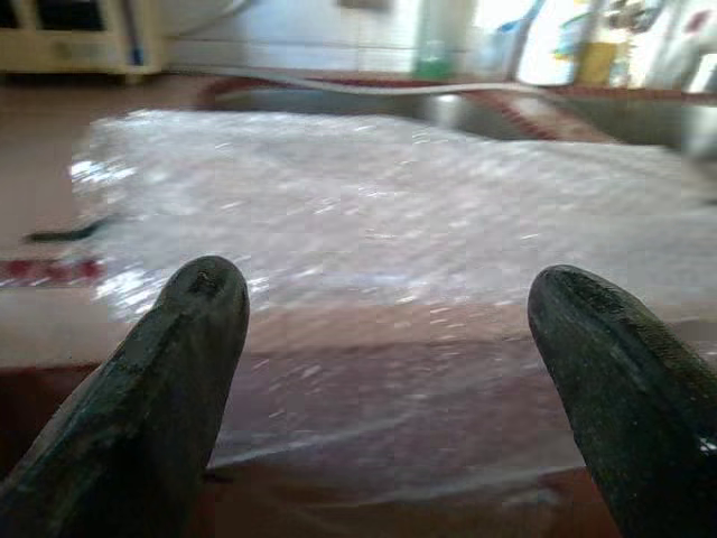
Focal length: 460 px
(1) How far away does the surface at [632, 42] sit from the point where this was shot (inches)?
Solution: 29.5
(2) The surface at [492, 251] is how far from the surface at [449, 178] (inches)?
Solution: 2.5
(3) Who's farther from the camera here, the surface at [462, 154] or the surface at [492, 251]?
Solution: surface at [462, 154]
